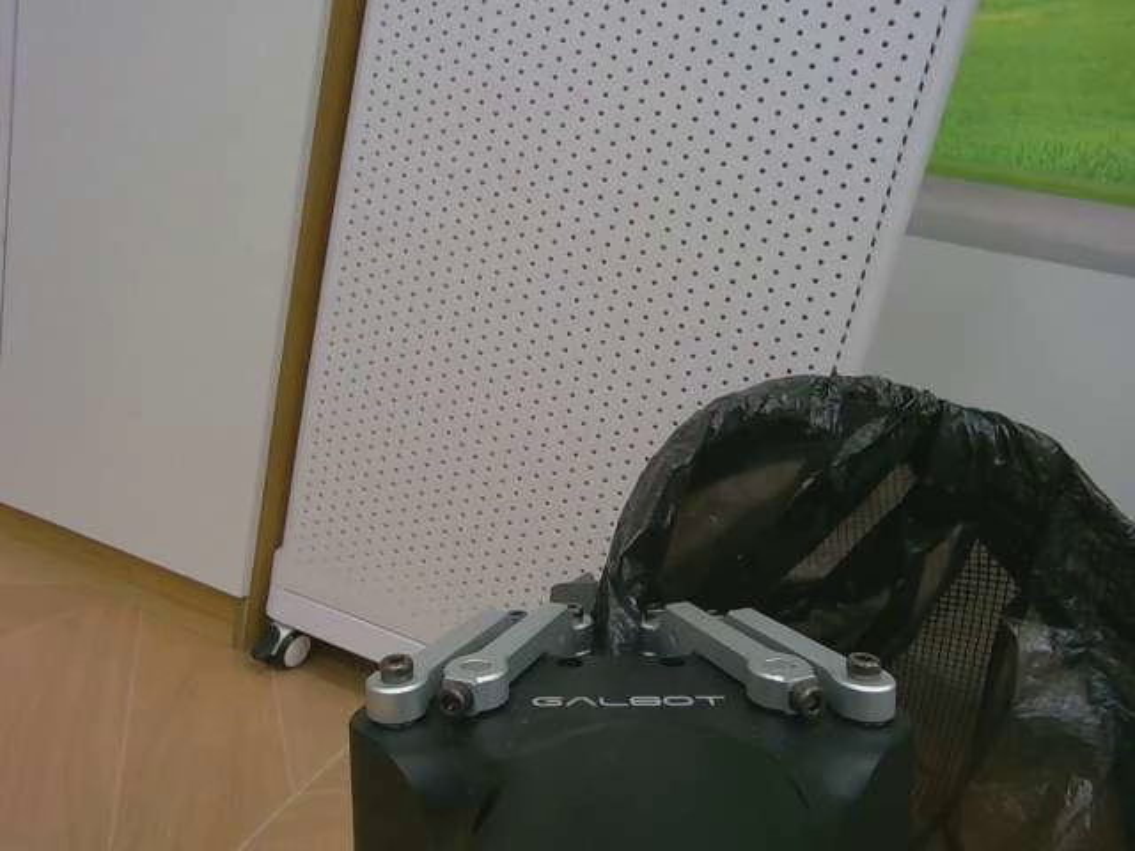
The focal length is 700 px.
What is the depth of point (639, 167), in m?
0.628
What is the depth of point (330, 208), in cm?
73.5
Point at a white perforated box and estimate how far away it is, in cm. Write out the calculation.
Position in the image: (616, 213)
Endpoints: (326, 270), (860, 358)
Span in pixels = sqrt((860 - 326)^2 + (358 - 270)^2) = 541 px
Real span ≈ 53.6 cm
Distance = focal length * real span / span in pixels = 700 * 53.6 / 541 = 69.4 cm
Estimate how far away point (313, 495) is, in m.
0.784
